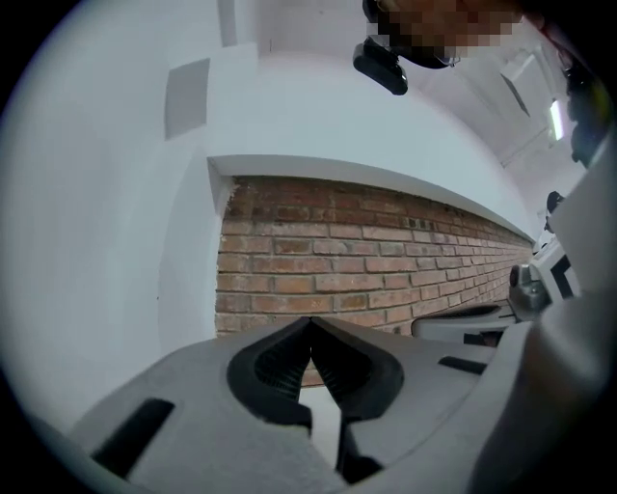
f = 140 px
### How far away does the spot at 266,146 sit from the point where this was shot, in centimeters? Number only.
34.9

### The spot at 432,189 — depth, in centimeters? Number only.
46.0

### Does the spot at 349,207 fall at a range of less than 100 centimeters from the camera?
Yes.

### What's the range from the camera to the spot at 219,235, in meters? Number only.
0.423

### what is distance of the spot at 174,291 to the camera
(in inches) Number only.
9.3

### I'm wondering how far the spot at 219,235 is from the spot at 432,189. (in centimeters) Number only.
81.0

